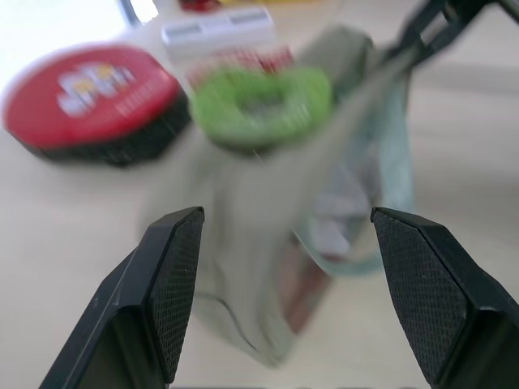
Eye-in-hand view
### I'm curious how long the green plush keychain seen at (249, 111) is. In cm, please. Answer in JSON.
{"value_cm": 7}

